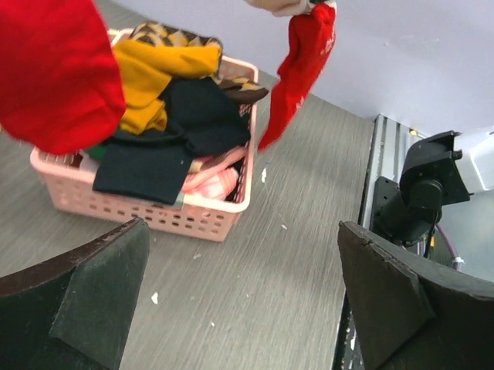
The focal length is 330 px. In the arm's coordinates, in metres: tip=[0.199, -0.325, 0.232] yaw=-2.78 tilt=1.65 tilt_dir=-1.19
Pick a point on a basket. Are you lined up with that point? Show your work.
Basket: pixel (204, 220)
Where the gripper would land, going straight down: (185, 368)
Offset right in the picture ≈ -0.003 m
Offset up in the picture ≈ 0.131 m
Picture right, in the arm's axes = (cos(yaw), sin(yaw)) = (cos(-2.78), sin(-2.78)) = (-0.935, -0.354)
Picture up, in the arm's axes = (-sin(yaw), cos(yaw)) = (0.354, -0.935)
Move = offset right · picture right + offset up · picture up = -0.003 · (-0.935, -0.354) + 0.131 · (0.354, -0.935) = (0.049, -0.121) m
Target = tip + move = (0.199, -0.325) + (0.049, -0.121) = (0.248, -0.446) m
Length of the move = √(0.049² + (-0.121)²) = 0.131 m
Lined up (within 0.02 m)? 0.131 ≥ 0.02, so no
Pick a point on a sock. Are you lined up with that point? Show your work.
Sock: pixel (310, 26)
Where the gripper would land, going straight down: (185, 368)
Offset right in the picture ≈ 0.034 m
Offset up in the picture ≈ 0.140 m
Picture right, in the arm's axes = (cos(yaw), sin(yaw)) = (cos(-2.78), sin(-2.78)) = (-0.935, -0.354)
Picture up, in the arm's axes = (-sin(yaw), cos(yaw)) = (0.354, -0.935)
Move = offset right · picture right + offset up · picture up = 0.034 · (-0.935, -0.354) + 0.140 · (0.354, -0.935) = (0.018, -0.143) m
Target = tip + move = (0.199, -0.325) + (0.018, -0.143) = (0.217, -0.468) m
Length of the move = √(0.018² + (-0.143)²) = 0.144 m
Lined up (within 0.02 m)? 0.144 ≥ 0.02, so no
